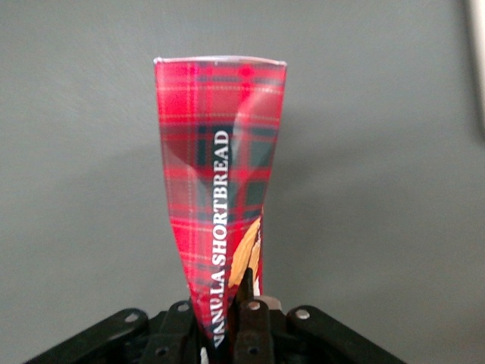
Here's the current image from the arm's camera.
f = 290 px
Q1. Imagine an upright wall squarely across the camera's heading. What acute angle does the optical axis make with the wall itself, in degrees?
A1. ~13°

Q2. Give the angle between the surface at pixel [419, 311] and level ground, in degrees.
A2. ~0°

